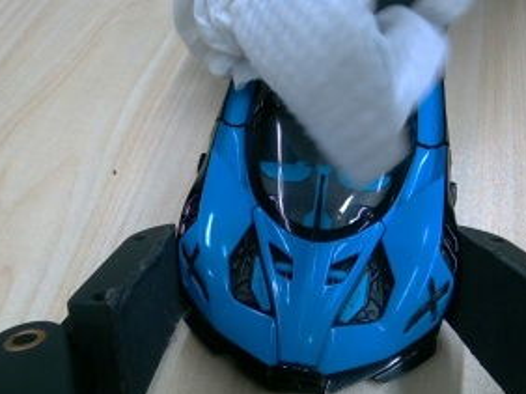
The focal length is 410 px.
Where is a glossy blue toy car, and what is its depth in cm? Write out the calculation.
Position in the image: (318, 262)
Endpoints: (178, 236), (454, 239)
Span in the image = sqrt((454 - 178)**2 + (239 - 236)**2) = 276 px
Physical span ~ 5.9 cm
Depth = focal length * physical span / span in the image = 410 * 5.9 / 276 = 8.8 cm
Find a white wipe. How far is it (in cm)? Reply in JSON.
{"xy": [349, 60], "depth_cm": 8.0}
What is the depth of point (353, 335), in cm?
8.2
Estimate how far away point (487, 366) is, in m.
0.08
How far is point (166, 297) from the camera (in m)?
0.08
